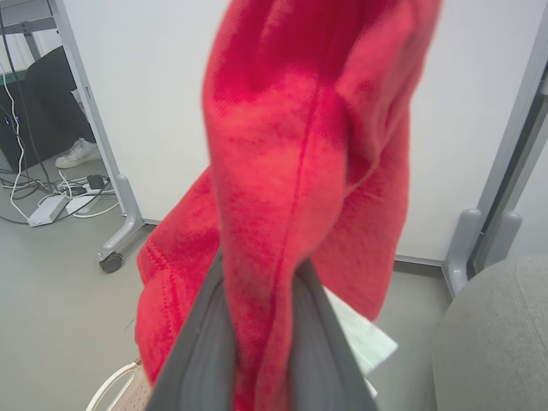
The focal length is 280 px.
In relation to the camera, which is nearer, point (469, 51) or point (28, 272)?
point (469, 51)

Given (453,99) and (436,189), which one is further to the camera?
(436,189)

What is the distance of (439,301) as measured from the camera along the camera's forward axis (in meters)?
0.712

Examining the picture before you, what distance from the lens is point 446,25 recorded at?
1.527 feet

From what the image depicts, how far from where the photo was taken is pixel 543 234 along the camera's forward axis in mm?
619

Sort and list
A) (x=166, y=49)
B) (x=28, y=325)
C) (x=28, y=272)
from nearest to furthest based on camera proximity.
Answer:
(x=166, y=49), (x=28, y=325), (x=28, y=272)

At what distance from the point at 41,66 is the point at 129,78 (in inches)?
42.74

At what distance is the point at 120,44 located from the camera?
63.2 centimetres

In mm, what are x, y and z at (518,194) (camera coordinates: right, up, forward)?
(518, 22, 587)

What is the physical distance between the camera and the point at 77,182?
4.323 feet

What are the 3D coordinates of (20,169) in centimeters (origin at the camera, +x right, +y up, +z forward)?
(-133.4, 18.7, 137.3)

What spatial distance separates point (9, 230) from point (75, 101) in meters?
0.774

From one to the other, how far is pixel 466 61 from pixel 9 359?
115.7 centimetres

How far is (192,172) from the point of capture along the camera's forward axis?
777mm

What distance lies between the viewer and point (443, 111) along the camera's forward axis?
53.9cm

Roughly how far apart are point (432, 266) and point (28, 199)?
1681 mm

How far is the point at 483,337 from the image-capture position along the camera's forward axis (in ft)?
1.085

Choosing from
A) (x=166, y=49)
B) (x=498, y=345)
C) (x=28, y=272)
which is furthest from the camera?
(x=28, y=272)

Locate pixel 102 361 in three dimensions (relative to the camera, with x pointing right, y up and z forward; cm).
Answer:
(-38.9, -35.3, 60.5)

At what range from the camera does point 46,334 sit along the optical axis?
66.4cm

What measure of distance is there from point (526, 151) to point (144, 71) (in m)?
0.842

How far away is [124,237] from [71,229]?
34.5cm

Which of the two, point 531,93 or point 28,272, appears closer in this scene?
point 531,93
